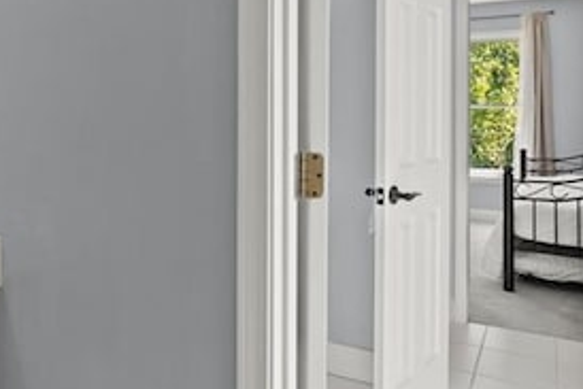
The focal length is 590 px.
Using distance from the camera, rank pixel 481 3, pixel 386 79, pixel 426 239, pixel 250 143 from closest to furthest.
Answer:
pixel 250 143 → pixel 386 79 → pixel 426 239 → pixel 481 3

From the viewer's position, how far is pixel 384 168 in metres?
2.06

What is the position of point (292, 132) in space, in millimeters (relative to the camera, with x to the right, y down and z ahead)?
(-2, -127, 1179)

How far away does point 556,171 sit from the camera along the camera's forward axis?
6.82 meters

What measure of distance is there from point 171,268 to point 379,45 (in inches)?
45.1

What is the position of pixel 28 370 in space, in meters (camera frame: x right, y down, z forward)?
(-0.68, 0.45, 1.52)

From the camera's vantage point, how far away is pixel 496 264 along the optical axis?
4556 mm

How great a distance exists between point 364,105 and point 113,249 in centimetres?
172

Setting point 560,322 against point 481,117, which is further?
point 481,117

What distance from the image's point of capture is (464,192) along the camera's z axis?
359 cm

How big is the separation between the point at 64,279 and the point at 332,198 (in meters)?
1.74

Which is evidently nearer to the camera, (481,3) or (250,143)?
(250,143)

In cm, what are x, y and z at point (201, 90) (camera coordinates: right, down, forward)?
(-19, -22, 121)

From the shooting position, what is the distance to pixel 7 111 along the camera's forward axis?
4.81 feet

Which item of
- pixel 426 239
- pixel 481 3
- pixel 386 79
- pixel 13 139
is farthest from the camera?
pixel 481 3

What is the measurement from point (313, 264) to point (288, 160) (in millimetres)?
245

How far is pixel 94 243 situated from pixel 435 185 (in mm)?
1580

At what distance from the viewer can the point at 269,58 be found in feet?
3.65

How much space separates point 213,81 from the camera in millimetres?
1189

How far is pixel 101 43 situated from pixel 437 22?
1634mm

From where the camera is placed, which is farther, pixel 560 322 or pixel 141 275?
pixel 560 322

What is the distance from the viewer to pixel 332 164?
116 inches

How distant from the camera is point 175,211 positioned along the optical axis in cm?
127
